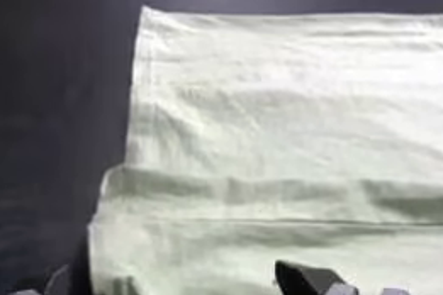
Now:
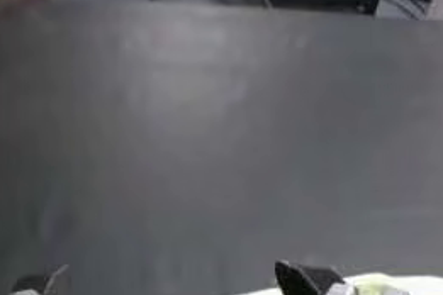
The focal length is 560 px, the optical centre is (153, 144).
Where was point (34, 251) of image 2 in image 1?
[62, 110]
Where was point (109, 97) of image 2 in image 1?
[120, 17]
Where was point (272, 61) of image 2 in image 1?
out of view
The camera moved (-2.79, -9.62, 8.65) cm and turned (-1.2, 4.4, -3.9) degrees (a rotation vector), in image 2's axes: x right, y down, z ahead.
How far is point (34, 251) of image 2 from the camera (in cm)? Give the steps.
Match in image 1: (62, 110)
Lens distortion: small
Without the rotation = (62, 110) rotated by (1.2, -4.4, 3.9) degrees = (20, 90)
Shift in y = 90 − 251 = -161 px
Pixels from centre = 90 − 144 = -54 px
Depth = (focal length × move down − pixels from centre × move ahead) / shift = (560 × (-9.62) − (-54) × 8.65) / (-161) = (-5387.2 − (-467.1)) / (-161) = -4920.1 / (-161) = 30.6 cm
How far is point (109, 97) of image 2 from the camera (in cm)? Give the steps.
Match in image 1: (120, 17)
Lens distortion: small
Without the rotation = (120, 17) rotated by (1.2, -4.4, 3.9) degrees = (86, 0)
Shift in y = 0 − 97 = -97 px
Pixels from centre = 0 − 144 = -144 px
Depth = (focal length × move down − pixels from centre × move ahead) / shift = (560 × (-9.62) − (-144) × 8.65) / (-97) = (-5387.2 − (-1245.6)) / (-97) = -4141.6 / (-97) = 42.7 cm
